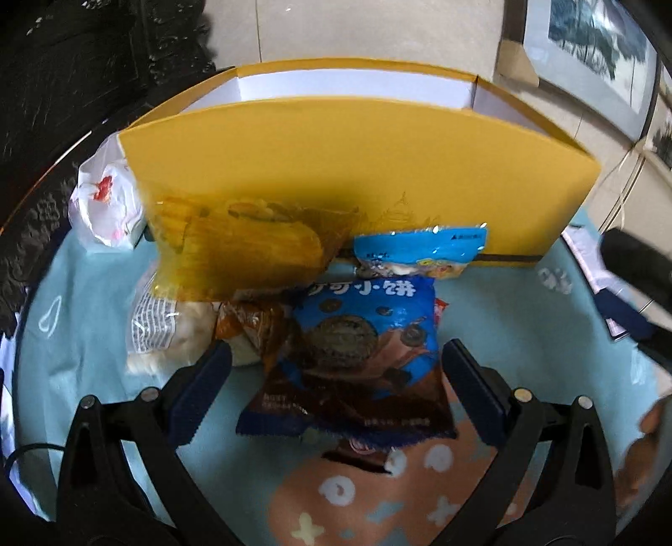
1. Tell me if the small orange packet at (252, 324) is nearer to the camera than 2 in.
no
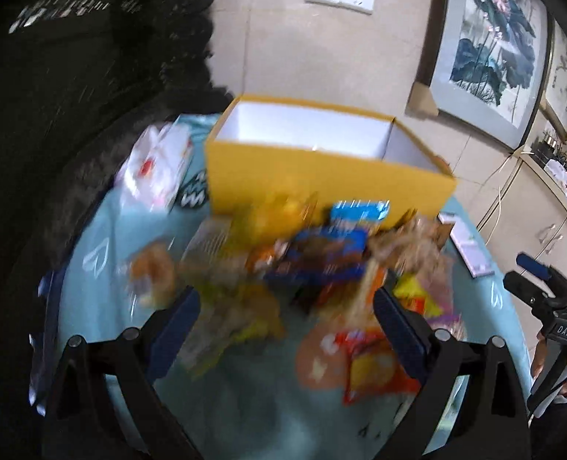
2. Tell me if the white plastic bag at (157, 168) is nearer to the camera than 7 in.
no
